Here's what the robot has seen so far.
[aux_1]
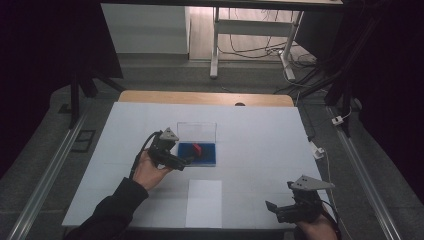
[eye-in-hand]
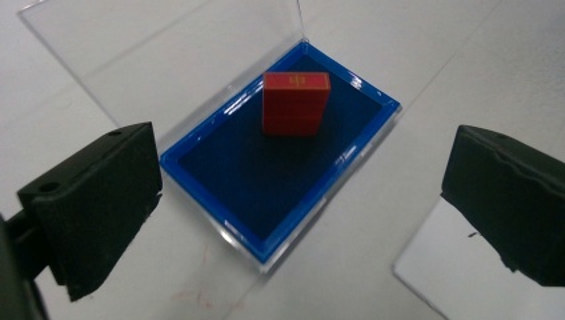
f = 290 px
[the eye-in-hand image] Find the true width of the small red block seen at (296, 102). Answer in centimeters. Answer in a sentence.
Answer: A gripper closing on the small red block seen at (296, 102) needs an opening of about 3.1 centimeters.
